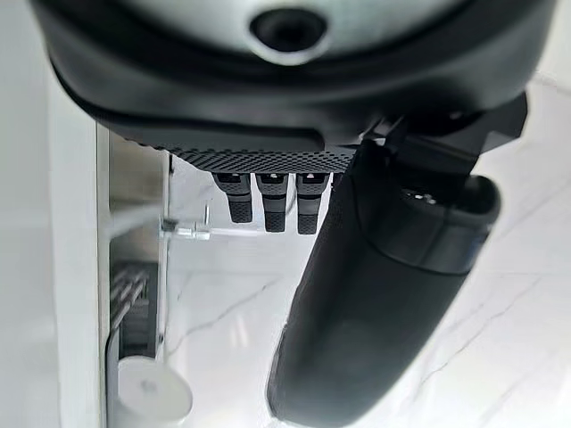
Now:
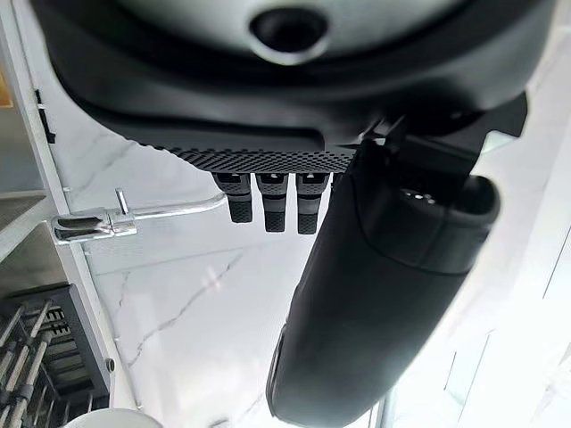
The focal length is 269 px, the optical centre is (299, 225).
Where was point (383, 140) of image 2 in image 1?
on the gripper
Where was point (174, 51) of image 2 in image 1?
on the gripper
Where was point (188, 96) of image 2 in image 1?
on the gripper
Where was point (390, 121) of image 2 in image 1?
on the gripper
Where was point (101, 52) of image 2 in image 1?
on the gripper
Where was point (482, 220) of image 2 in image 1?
on the gripper
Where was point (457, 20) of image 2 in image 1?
on the gripper
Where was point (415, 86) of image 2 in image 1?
on the gripper
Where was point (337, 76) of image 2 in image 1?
on the gripper
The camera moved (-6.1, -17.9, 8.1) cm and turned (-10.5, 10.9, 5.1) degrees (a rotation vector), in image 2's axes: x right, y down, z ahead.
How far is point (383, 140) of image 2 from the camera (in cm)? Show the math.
In image 1: it moves with the camera, so can't triangulate
Depth ≈ 6.5 cm
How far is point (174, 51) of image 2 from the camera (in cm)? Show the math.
In image 1: it moves with the camera, so can't triangulate
Depth ≈ 5.2 cm
